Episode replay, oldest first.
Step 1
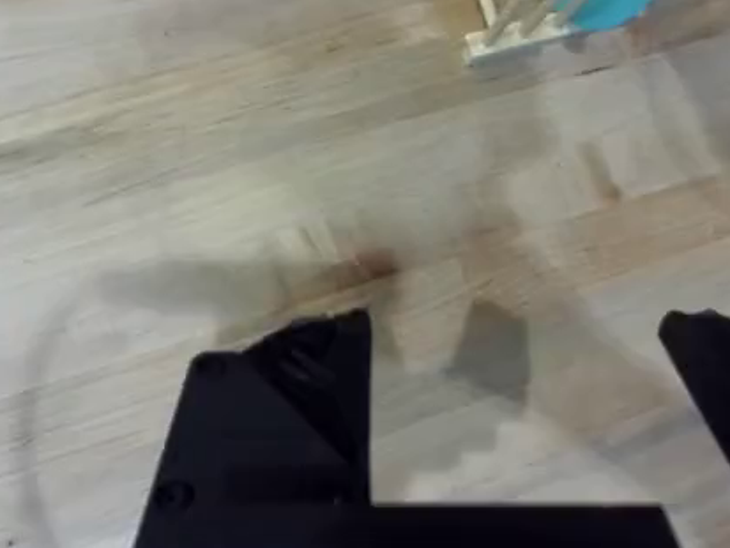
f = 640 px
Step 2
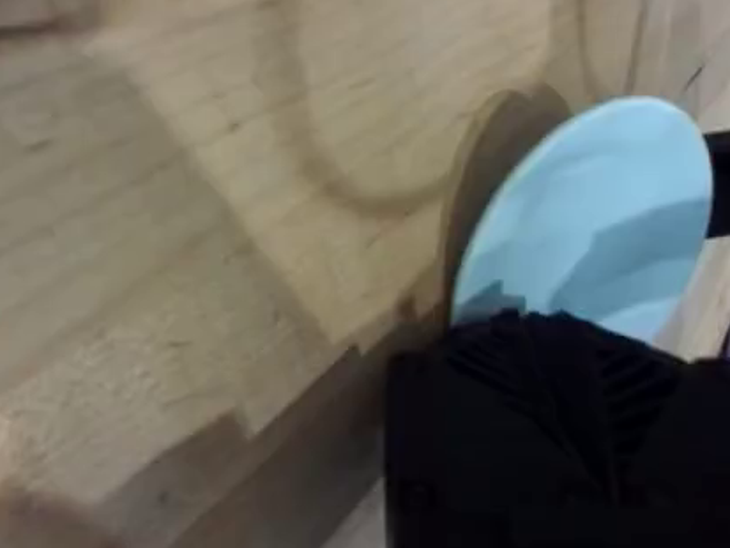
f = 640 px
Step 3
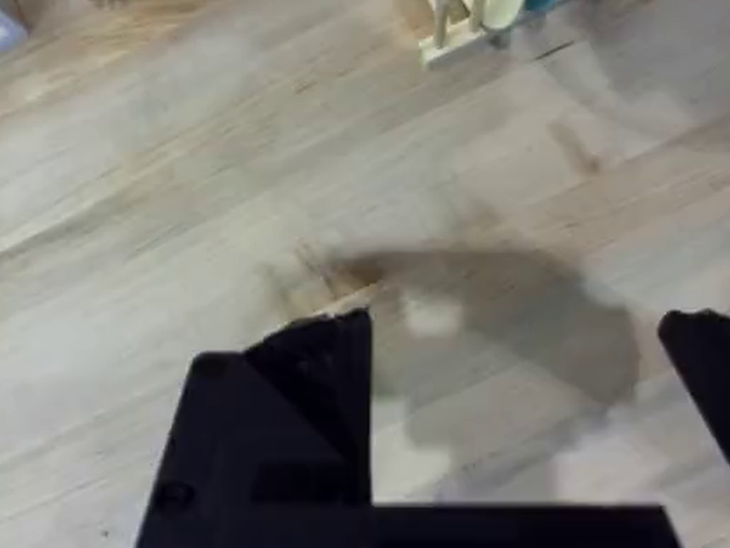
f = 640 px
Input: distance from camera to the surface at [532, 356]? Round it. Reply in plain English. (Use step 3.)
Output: The surface at [532, 356] lies at roughly 17 inches from the camera.
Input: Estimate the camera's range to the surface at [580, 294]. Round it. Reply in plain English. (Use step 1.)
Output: The distance from the camera to the surface at [580, 294] is 17 inches.
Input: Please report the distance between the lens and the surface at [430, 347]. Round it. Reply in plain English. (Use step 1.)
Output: Relative to the camera, the surface at [430, 347] sits at a depth of 16 inches.
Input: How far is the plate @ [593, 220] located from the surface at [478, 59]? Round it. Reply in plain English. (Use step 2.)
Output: The real-world distance between the plate @ [593, 220] and the surface at [478, 59] is approximately 2 inches.
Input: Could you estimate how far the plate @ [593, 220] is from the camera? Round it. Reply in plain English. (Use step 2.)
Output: The plate @ [593, 220] is at a depth of 8 inches.
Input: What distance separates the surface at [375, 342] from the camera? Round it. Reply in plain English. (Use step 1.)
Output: The camera's distance to the surface at [375, 342] comes out to 15 inches.
